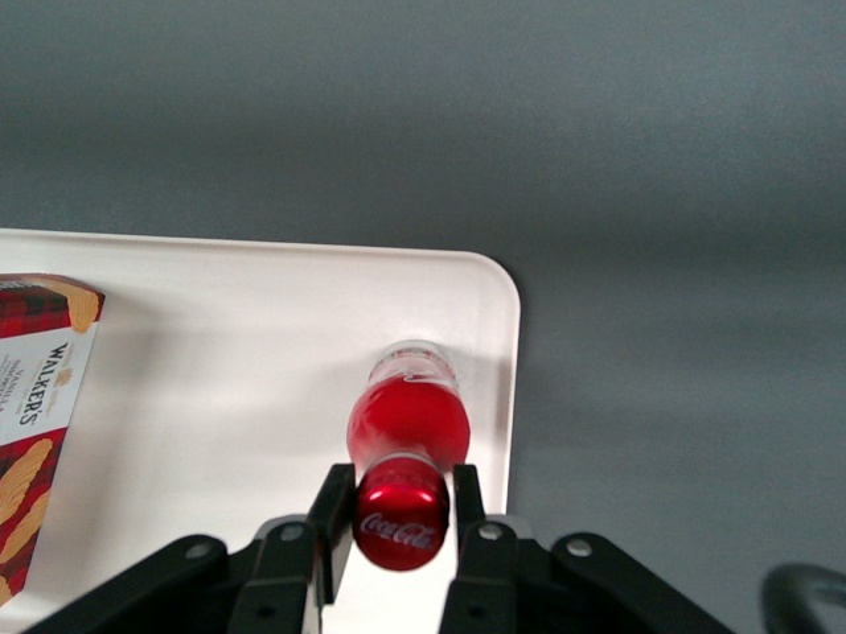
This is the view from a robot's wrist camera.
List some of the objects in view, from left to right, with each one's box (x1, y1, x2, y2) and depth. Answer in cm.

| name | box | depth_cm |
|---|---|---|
| white plastic tray | [0, 230, 519, 634] | 31.9 |
| red Walkers shortbread box | [0, 273, 103, 605] | 27.5 |

